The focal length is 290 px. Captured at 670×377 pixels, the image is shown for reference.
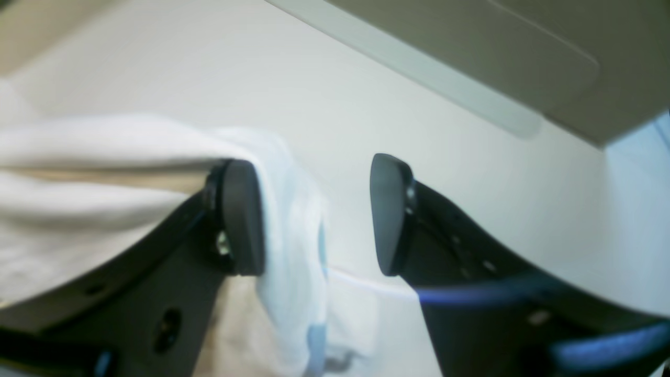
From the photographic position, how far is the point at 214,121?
12.84 inches

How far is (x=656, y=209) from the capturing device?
1.310 ft

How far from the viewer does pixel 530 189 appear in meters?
0.371

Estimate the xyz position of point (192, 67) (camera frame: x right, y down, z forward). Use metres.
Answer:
(-0.173, -0.148, 0.347)

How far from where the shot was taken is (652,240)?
0.375 m

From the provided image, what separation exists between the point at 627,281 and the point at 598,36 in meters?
0.289

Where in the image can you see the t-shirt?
(79,157)

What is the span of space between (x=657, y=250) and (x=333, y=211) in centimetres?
43.5

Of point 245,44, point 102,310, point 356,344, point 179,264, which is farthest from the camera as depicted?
point 245,44

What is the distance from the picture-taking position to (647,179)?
420mm

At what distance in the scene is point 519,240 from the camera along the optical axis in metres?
0.338

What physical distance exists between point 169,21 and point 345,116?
25.8cm

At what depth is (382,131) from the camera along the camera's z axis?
36.5cm

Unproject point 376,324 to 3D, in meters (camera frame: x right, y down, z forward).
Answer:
(0.040, 0.131, 0.277)

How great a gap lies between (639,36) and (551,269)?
0.261m

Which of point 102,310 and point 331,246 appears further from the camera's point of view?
point 331,246

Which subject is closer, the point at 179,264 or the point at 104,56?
the point at 179,264

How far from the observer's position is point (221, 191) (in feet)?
0.272
